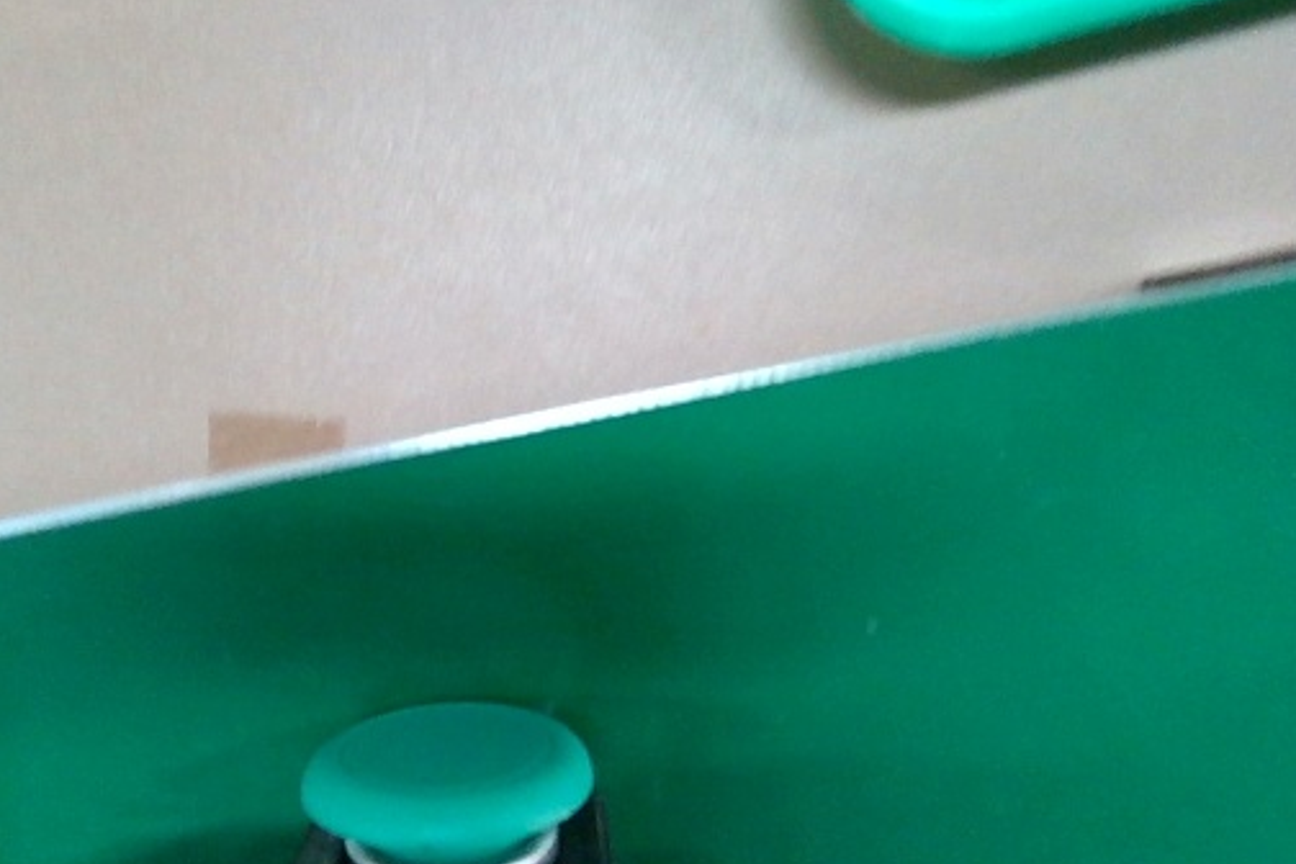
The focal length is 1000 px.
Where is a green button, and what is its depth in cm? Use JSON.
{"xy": [443, 785], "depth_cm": 13.3}
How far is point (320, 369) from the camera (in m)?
0.214
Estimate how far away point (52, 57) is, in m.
0.207
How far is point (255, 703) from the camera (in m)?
0.150
